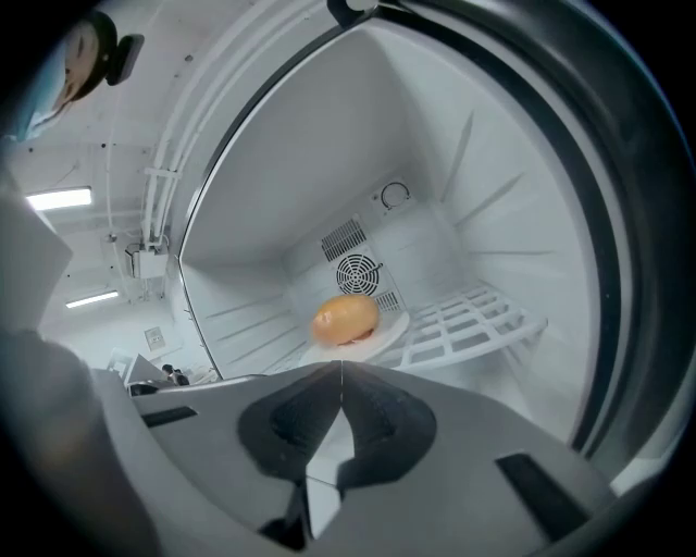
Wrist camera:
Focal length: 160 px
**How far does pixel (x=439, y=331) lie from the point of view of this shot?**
Roughly 14.3cm from the viewpoint.

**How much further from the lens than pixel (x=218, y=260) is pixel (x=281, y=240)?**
Pixel (x=281, y=240) is farther by 6.7cm.

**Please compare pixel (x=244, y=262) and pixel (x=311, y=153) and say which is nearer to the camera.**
Should be pixel (x=311, y=153).

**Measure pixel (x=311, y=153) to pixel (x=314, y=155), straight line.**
They're about 0.5cm apart.

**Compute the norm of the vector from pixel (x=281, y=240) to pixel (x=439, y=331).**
I'd say 31.9cm.

